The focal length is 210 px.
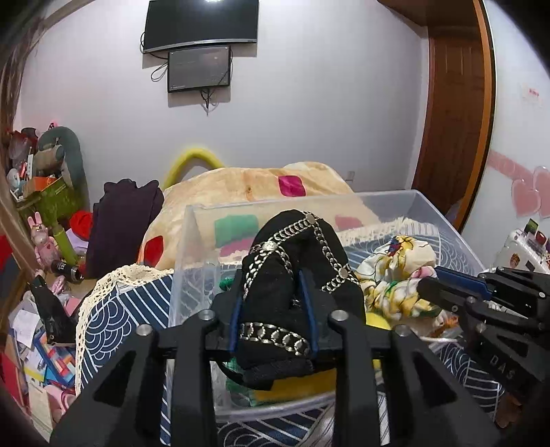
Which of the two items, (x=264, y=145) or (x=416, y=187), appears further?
(x=416, y=187)

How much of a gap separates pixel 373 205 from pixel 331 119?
1523 millimetres

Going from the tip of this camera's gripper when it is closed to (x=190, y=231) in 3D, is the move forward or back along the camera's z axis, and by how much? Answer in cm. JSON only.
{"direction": "forward", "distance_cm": 3.0}

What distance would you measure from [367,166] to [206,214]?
194.8 cm

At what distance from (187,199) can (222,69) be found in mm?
966

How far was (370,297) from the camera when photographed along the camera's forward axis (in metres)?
0.16

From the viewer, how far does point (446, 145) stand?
1422mm

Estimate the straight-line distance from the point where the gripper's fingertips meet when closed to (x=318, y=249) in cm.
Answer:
3.7

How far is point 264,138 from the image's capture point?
4.663 feet

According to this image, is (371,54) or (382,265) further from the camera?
(371,54)

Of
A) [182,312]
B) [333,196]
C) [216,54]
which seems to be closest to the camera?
[182,312]

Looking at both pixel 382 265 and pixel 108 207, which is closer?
pixel 382 265

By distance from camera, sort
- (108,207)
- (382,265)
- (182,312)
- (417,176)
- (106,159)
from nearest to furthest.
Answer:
(182,312), (382,265), (108,207), (106,159), (417,176)

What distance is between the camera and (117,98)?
922 mm

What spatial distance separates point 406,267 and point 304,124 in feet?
4.95

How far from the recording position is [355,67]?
1.26 m

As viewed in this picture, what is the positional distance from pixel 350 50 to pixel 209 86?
1.12m

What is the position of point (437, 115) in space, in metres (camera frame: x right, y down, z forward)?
(1.607, -1.063, 1.429)

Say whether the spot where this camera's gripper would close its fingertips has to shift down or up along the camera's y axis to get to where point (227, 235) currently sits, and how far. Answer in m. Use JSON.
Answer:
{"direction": "up", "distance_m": 0.023}

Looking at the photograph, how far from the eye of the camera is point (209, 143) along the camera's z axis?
1.33 m

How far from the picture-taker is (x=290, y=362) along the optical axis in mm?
74

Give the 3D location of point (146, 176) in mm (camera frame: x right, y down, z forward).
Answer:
(-925, -328, 1295)

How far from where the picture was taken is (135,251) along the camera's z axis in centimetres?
49.5

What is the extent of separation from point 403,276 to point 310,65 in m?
1.58

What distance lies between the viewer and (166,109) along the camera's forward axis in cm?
110.3

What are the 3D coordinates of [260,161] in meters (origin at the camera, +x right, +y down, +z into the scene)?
(-0.111, -0.447, 1.511)

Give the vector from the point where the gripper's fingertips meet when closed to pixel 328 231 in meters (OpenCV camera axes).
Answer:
(0.040, -0.028, 0.025)
